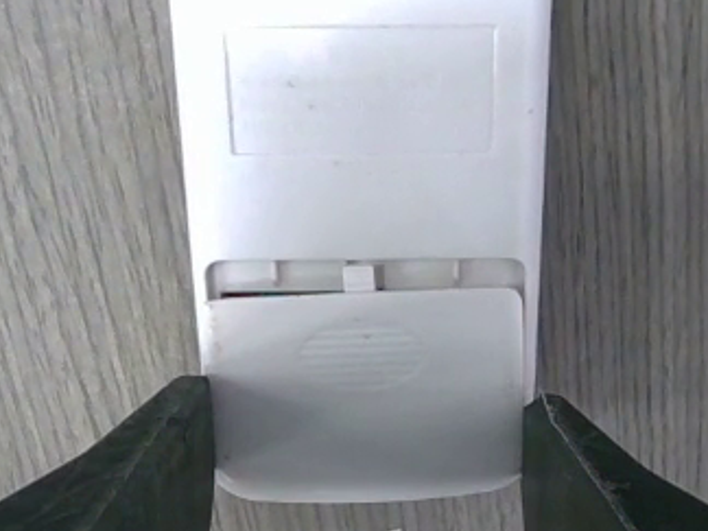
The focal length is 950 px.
Relative to the camera, the spot at pixel (324, 508) sits at a depth of 17.9 centimetres.
The spot at pixel (440, 206) and the spot at pixel (324, 508) are 7.1 centimetres apart.
Measured from the camera, the spot at pixel (385, 307) is 14.1 centimetres away.
The distance from the camera to the spot at pixel (322, 289) is 14.2 centimetres.
The spot at pixel (193, 510) and the spot at pixel (512, 425) differ in depth, and the closer of them is the spot at pixel (193, 510).
From the look of it, the spot at pixel (208, 400) is 13.4 centimetres from the camera.
Relative to the camera, the spot at pixel (440, 206) sits at a depth of 13.7 centimetres.
